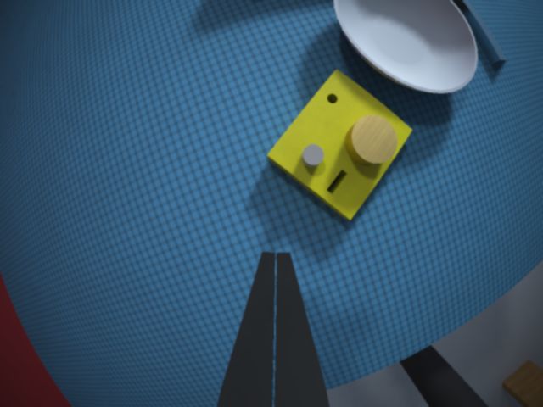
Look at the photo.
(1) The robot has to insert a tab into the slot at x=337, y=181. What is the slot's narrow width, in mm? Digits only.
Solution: 5
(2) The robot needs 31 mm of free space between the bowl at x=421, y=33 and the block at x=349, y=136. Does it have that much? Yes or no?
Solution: No.
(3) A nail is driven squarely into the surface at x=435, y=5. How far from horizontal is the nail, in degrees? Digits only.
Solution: 35
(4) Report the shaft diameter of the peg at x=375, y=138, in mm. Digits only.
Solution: 36
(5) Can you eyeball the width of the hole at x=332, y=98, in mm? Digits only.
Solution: 9
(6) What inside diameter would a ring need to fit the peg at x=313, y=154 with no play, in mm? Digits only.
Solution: 15
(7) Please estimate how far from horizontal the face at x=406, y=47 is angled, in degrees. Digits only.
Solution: 0
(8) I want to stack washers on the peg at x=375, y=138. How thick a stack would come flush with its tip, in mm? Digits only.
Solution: 21
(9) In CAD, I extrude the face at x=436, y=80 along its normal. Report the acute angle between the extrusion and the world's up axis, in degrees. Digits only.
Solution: 44
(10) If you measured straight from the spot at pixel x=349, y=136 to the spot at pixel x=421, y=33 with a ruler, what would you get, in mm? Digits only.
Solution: 175
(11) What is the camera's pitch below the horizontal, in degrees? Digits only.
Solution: 87
